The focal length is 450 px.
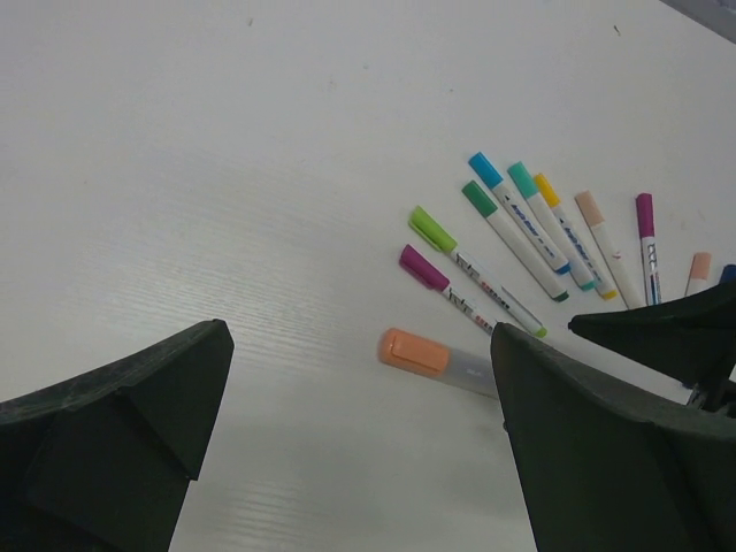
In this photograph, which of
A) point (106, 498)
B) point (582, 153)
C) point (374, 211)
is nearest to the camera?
point (106, 498)

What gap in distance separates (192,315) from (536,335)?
24.9cm

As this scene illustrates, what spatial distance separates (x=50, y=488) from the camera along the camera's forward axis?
0.228 feet

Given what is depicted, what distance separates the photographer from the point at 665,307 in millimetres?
250

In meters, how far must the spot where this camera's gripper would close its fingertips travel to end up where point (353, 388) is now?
0.161

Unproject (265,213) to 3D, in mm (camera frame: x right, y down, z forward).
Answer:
(-73, -45, 304)

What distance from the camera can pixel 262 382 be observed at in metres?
0.283

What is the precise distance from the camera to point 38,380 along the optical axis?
24.5 centimetres

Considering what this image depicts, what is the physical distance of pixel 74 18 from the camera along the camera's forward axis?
28.9cm

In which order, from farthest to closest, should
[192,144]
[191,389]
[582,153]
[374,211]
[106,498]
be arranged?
[582,153], [374,211], [192,144], [191,389], [106,498]

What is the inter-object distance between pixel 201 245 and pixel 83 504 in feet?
0.742

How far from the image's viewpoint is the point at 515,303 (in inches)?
13.54

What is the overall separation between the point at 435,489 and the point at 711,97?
0.508 m

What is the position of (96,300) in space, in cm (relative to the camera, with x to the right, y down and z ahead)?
(-16.3, 1.2, 26.2)

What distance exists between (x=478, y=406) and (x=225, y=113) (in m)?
0.274

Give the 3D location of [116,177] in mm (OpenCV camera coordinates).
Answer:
(-160, -64, 278)

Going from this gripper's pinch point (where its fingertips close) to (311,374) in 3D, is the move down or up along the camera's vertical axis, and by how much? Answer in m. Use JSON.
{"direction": "down", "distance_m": 0.045}

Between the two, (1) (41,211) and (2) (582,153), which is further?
(2) (582,153)

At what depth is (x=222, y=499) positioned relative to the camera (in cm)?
26.3

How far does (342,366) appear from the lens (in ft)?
0.988

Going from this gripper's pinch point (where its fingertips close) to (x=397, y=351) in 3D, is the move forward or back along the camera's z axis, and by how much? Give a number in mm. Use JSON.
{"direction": "forward", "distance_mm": 149}

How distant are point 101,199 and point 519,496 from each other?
13.60 inches

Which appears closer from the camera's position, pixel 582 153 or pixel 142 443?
pixel 142 443

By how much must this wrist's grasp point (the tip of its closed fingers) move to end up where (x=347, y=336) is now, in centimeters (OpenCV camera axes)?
(-1.2, 2.2, 15.7)

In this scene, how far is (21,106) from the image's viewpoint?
0.269 m

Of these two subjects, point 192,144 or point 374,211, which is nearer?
point 192,144

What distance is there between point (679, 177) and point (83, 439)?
0.528 metres
